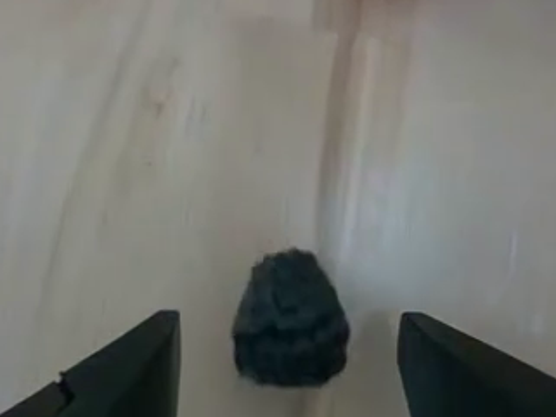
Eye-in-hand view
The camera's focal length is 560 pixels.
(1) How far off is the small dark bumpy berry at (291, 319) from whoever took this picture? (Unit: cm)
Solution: Around 11.1cm
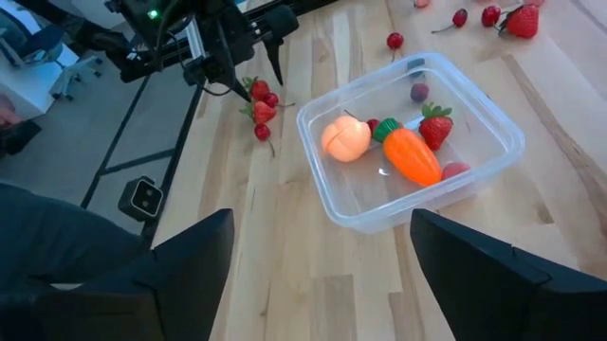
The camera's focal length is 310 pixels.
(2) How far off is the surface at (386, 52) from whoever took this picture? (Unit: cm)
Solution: Around 46.6cm
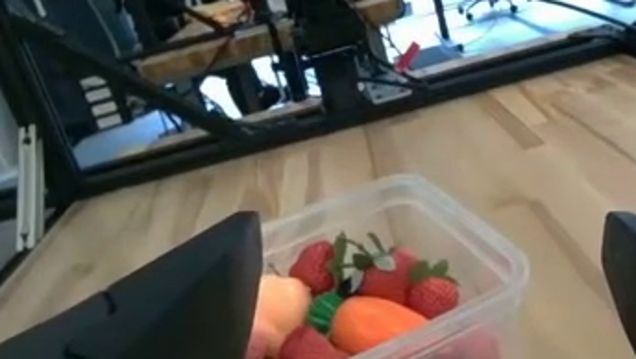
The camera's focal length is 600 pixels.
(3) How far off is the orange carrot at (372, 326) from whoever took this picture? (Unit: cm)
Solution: Around 33.0cm
